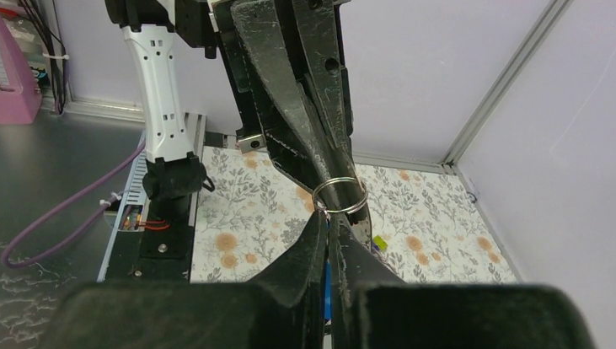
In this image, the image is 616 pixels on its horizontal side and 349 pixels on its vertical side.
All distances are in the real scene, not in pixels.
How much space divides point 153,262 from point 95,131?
35.0cm

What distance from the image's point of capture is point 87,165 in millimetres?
715

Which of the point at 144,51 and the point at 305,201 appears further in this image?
the point at 305,201

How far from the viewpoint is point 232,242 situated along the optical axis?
0.68 metres

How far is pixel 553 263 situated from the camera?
0.75 m

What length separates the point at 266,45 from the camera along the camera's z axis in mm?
185

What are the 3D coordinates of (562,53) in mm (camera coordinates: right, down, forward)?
(568, -270, 770)

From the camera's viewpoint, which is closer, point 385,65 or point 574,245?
point 574,245

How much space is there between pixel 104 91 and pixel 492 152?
96.5cm

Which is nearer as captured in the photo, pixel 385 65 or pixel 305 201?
pixel 305 201

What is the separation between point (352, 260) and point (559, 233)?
845 mm

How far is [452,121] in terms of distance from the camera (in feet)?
3.31

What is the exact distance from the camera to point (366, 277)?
0.08 meters

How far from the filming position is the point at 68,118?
31.10 inches

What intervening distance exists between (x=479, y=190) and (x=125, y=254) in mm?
867

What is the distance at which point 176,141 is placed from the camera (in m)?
0.57

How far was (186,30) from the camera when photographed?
327 mm

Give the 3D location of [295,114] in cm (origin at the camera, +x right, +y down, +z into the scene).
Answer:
(-0.6, -3.1, 18.7)

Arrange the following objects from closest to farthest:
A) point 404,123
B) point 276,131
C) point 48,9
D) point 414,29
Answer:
point 276,131
point 48,9
point 414,29
point 404,123

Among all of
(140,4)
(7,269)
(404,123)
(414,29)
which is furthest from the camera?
(404,123)

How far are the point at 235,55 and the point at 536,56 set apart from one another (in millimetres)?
898

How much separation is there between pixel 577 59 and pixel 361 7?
1.560 ft

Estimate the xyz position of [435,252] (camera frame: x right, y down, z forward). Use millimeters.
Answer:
(283, 173, 791)
